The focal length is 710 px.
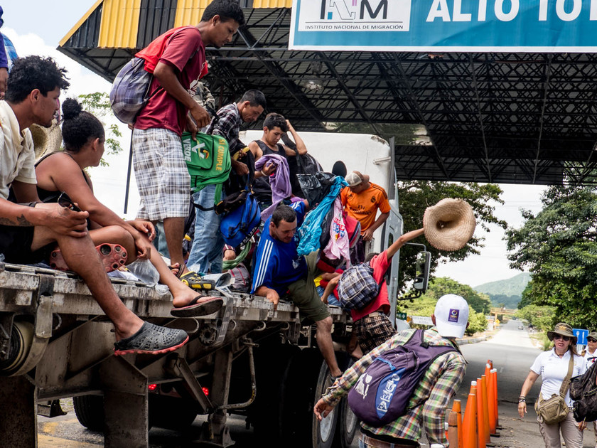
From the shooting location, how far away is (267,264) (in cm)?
592

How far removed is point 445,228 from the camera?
7.36 m

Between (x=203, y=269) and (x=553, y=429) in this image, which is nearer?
(x=203, y=269)

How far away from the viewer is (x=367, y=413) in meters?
4.23

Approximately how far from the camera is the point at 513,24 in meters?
10.8

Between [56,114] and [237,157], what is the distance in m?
1.88

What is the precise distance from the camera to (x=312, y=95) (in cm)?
2305

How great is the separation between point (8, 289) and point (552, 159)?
983 inches

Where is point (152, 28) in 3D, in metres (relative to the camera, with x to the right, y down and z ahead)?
(-3.21, -4.29, 15.38)

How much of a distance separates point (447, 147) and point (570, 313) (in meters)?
7.25

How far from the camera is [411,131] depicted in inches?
971

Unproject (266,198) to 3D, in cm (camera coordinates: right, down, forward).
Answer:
(-34, -27, 739)

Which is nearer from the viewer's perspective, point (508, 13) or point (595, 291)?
point (508, 13)

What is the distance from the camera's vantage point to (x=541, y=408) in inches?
300

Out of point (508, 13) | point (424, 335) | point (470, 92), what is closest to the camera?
point (424, 335)

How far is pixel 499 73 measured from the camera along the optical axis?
19.5 meters

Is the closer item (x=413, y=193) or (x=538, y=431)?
(x=538, y=431)

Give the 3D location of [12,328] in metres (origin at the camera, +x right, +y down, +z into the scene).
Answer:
(-1.07, 0.39, 2.58)

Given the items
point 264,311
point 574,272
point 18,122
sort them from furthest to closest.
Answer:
point 574,272 > point 264,311 > point 18,122

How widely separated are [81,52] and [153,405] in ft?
41.9

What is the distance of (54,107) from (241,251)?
2850 mm

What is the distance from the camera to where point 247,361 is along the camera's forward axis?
610cm

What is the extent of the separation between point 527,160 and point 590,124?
148 inches
